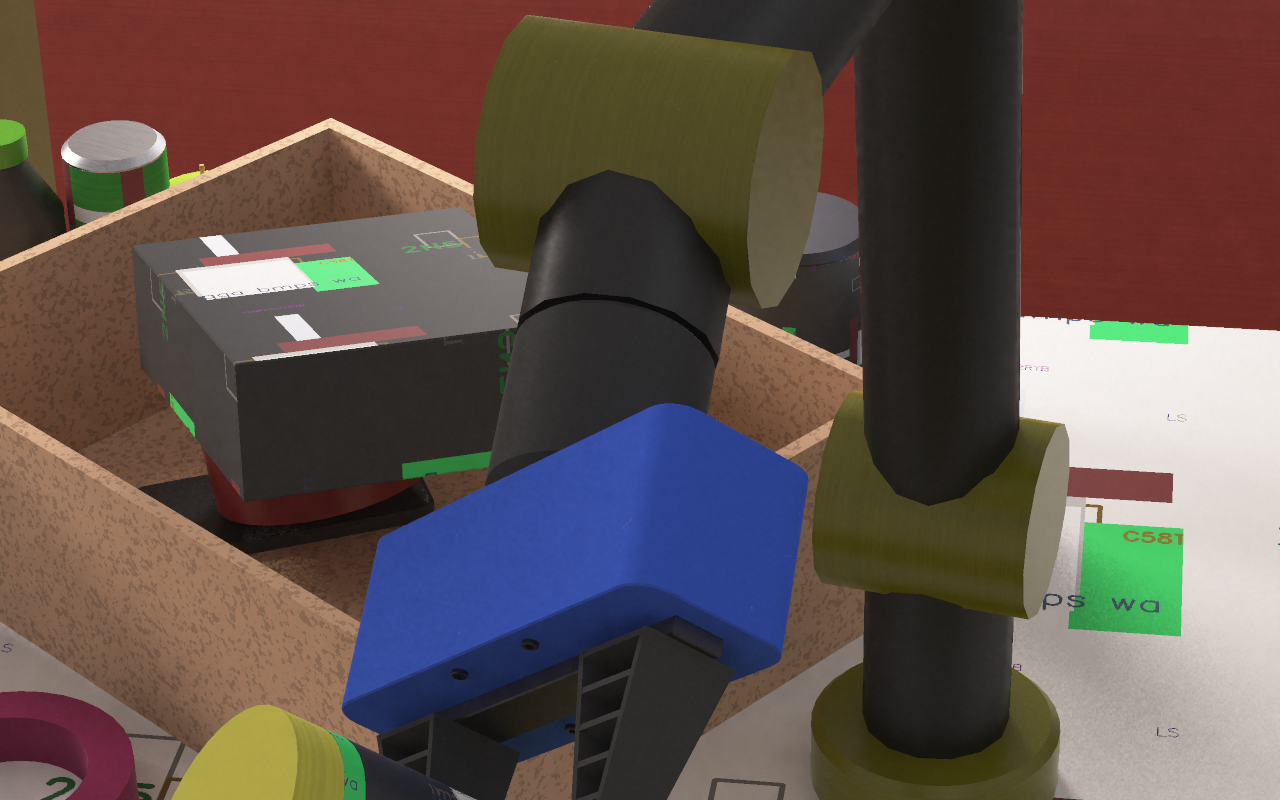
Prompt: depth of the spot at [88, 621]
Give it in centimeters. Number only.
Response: 157

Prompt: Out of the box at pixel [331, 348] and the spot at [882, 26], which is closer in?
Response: spot at [882, 26]

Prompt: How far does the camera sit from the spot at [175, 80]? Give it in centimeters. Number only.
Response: 224

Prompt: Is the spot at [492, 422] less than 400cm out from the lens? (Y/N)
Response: Y

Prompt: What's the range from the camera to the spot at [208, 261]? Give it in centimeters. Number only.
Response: 162

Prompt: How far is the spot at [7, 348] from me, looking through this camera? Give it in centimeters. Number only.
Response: 170

